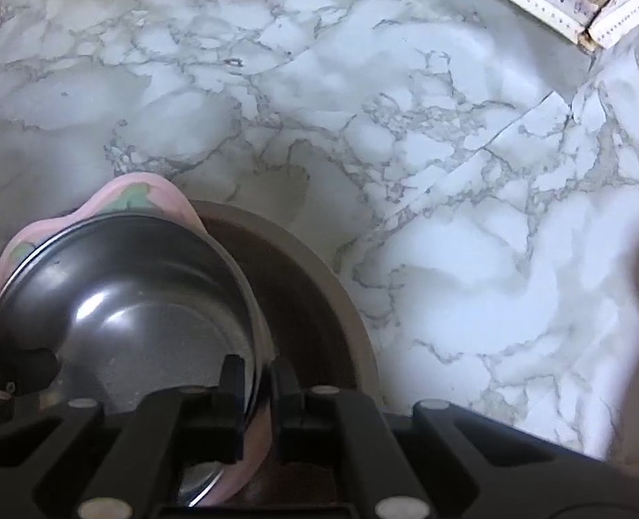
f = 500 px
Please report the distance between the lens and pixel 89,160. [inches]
Close to 12.3 in.
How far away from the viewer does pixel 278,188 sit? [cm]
Depth: 29.3 cm.
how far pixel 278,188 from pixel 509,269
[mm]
~140 mm
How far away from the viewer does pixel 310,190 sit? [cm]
Somewhere near 29.0 cm.
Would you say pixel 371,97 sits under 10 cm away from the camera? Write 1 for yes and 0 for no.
0
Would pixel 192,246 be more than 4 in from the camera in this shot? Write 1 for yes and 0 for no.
1
